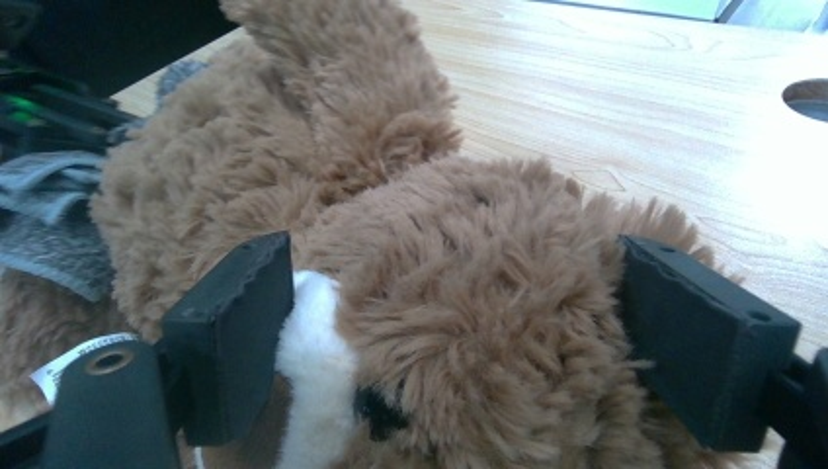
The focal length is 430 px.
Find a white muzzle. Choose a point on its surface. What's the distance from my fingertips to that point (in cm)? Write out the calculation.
Where the fingertips would meet: pixel (446, 258), depth ≈ 11.2 cm
White muzzle: pixel (313, 360), depth ≈ 8.5 cm
Forward = object depth - fingertip depth = 8.5 - 11.2 = -2.7 cm
Right of the fingertips ≈ -2.9 cm
Down from the fingertips ≈ 1.9 cm
Distance = sqrt(forward^2 + right^2 + down^2) = sqrt((-2.7)^2 + (-2.9)^2 + 1.9^2) = 4.4 cm
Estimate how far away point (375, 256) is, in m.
0.094
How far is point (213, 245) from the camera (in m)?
0.153
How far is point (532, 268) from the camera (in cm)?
8.8
